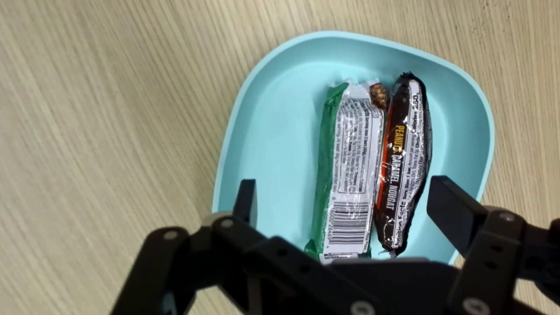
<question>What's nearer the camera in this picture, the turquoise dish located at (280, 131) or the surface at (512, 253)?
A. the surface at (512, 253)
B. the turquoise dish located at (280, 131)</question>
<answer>A</answer>
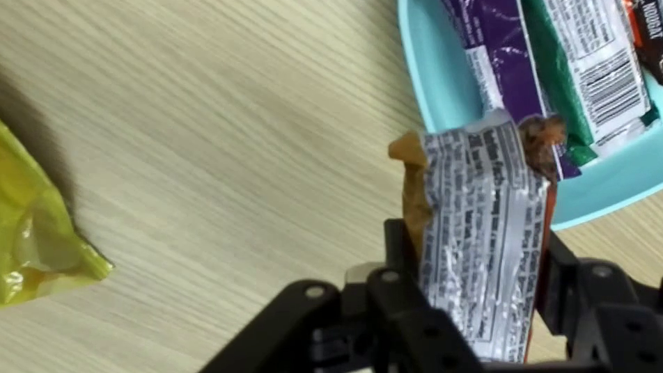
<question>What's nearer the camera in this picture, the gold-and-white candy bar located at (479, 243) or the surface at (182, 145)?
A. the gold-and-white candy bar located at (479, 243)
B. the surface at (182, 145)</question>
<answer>A</answer>
